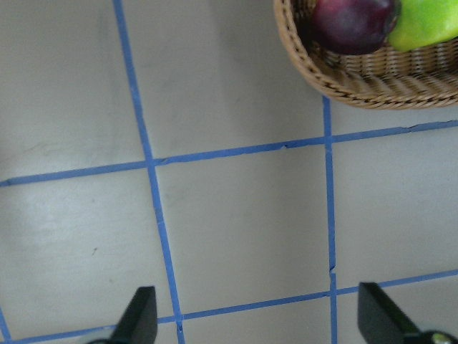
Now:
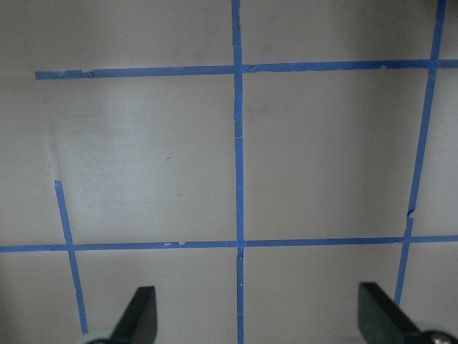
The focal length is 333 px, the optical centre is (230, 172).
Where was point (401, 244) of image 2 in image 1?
[328, 298]
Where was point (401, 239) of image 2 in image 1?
[327, 293]
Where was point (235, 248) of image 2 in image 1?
[174, 322]
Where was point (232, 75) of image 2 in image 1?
[145, 169]
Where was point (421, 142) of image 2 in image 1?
[329, 207]
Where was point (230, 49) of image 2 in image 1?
[140, 147]
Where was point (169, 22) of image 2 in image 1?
[78, 129]
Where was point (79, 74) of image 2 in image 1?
out of view
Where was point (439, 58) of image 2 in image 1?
[332, 134]
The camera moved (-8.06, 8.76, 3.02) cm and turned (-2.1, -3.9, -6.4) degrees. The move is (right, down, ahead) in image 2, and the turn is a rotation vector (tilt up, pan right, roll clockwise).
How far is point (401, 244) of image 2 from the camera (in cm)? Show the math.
In image 1: (328, 298)
Lens distortion: small
Corrected for the turn = (328, 298) rotated by (2.1, 3.9, 6.4) degrees = (337, 298)
Shift in x = 337 - 401 = -64 px
Pixels from centre = 337 - 230 = 107 px
Depth = (focal length × move right - pixels from centre × move ahead) / shift = (333 × (-8.06) - 107 × 3.02) / (-64) = (-2683.98 - 323.14) / (-64) = -3007.12 / (-64) = 47.0 cm
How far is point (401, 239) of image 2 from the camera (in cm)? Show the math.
In image 1: (327, 293)
Lens distortion: small
Corrected for the turn = (327, 293) rotated by (2.1, 3.9, 6.4) degrees = (337, 293)
Shift in x = 337 - 401 = -64 px
Pixels from centre = 337 - 230 = 107 px
Depth = (focal length × move right - pixels from centre × move ahead) / shift = (333 × (-8.06) - 107 × 3.02) / (-64) = (-2683.98 - 323.14) / (-64) = -3007.12 / (-64) = 47.0 cm
